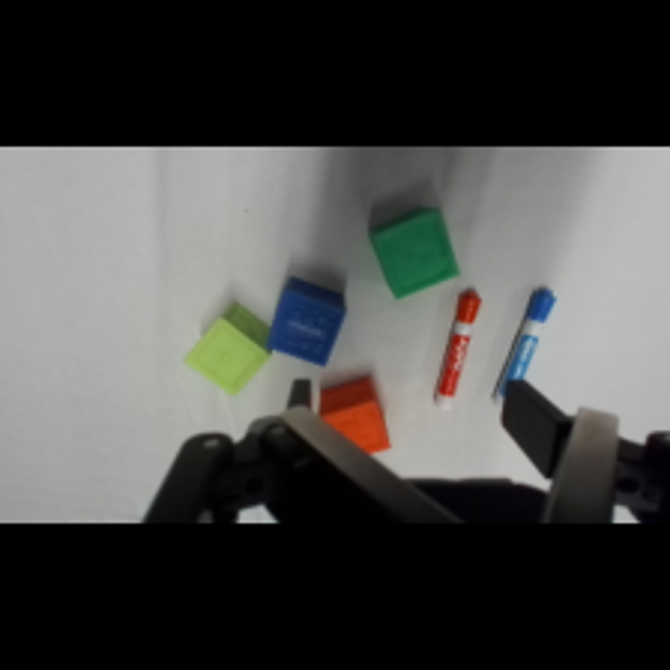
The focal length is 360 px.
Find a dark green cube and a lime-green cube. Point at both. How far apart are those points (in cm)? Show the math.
Dark green cube: at (414, 252), depth ≈ 29.4 cm
Lime-green cube: at (234, 351), depth ≈ 32.0 cm
Offset in the image plane ≈ 17.3 cm
Depth offset = 32.0 − 29.4 = 2.6 cm
Straight-line distance = √(offset in the image plane² + depth offset²) = √(17.3² + 2.6²) = 17.5 cm
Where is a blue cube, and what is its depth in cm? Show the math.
Location: (309, 318)
Edge pixels: (277, 311), (336, 331)
Apparent span = √((336 − 277)² + (331 − 311)²) = 62 px
Physical span ≈ 5.4 cm
Depth = focal length × physical span / apparent span = 360 × 5.4 / 62 = 31.4 cm
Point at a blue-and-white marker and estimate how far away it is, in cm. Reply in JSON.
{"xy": [542, 300], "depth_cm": 34.8}
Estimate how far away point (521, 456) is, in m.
0.423
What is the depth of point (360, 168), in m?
0.318
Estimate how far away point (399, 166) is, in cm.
31.8
